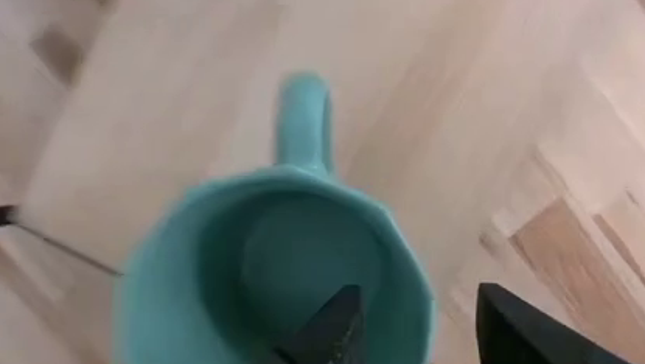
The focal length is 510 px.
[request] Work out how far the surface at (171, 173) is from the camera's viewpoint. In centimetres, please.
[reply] approx. 23.9 centimetres
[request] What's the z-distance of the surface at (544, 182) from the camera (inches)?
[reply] approx. 10.5 inches
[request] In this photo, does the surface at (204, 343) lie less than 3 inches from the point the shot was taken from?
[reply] no
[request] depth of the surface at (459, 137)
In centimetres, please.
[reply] approx. 22.7 centimetres
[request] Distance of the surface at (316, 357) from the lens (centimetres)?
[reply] approx. 7.0 centimetres
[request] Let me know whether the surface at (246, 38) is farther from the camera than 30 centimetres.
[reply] no
